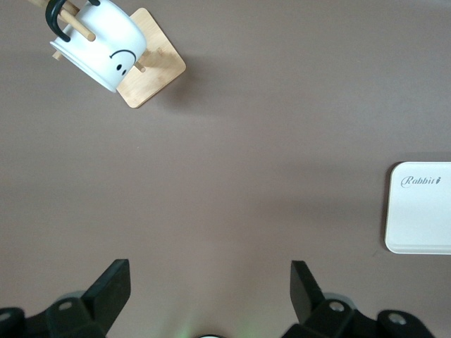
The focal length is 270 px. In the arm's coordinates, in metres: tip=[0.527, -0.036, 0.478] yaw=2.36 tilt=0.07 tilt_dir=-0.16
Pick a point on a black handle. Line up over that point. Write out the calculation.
Black handle: pixel (51, 10)
Where the gripper would land: (234, 171)
Gap right in the image ≈ -0.193 m
Gap up in the image ≈ 0.228 m
Image right, in the arm's axes = (cos(yaw), sin(yaw)) = (cos(2.36), sin(2.36)) = (-0.710, 0.704)
Image up, in the arm's axes = (-sin(yaw), cos(yaw)) = (-0.704, -0.710)
Move = gap right * image right + gap up * image up = -0.193 * (-0.710, 0.704) + 0.228 * (-0.704, -0.710) = (-0.023, -0.298) m
Goal = tip + move = (0.527, -0.036) + (-0.023, -0.298) = (0.504, -0.334) m
Length of the move = sqrt((-0.023)^2 + (-0.298)^2) = 0.299 m
Lined up already (within 0.02 m)? 0.299 >= 0.02, so no
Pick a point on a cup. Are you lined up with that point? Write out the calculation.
Cup: pixel (107, 58)
Where the gripper would land: (234, 171)
Gap right in the image ≈ -0.153 m
Gap up in the image ≈ 0.188 m
Image right, in the arm's axes = (cos(yaw), sin(yaw)) = (cos(2.36), sin(2.36)) = (-0.710, 0.704)
Image up, in the arm's axes = (-sin(yaw), cos(yaw)) = (-0.704, -0.710)
Move = gap right * image right + gap up * image up = -0.153 * (-0.710, 0.704) + 0.188 * (-0.704, -0.710) = (-0.024, -0.241) m
Goal = tip + move = (0.527, -0.036) + (-0.024, -0.241) = (0.503, -0.277) m
Length of the move = sqrt((-0.024)^2 + (-0.241)^2) = 0.242 m
Lined up (within 0.02 m)? 0.242 >= 0.02, so no
